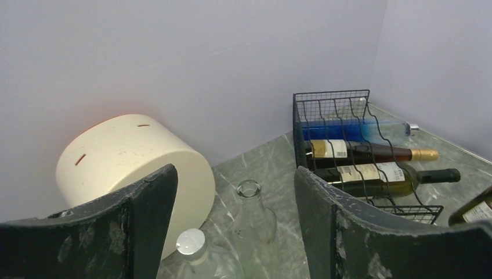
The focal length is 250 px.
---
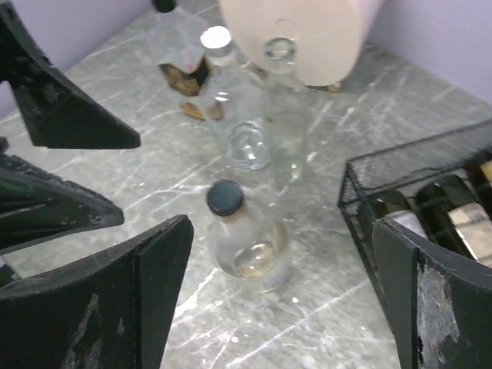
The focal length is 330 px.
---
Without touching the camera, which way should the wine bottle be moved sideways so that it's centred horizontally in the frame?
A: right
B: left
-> B
